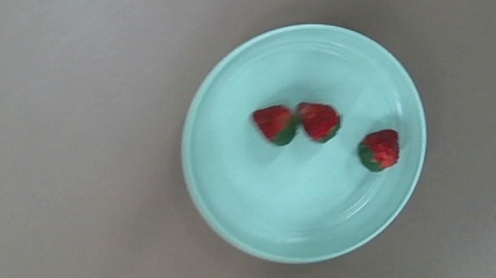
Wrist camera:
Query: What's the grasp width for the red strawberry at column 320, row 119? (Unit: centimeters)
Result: ~3.0cm.
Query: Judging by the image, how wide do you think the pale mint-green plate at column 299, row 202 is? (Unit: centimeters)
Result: ~20.0cm.
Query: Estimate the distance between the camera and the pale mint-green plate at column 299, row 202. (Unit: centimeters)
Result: ~43.4cm.
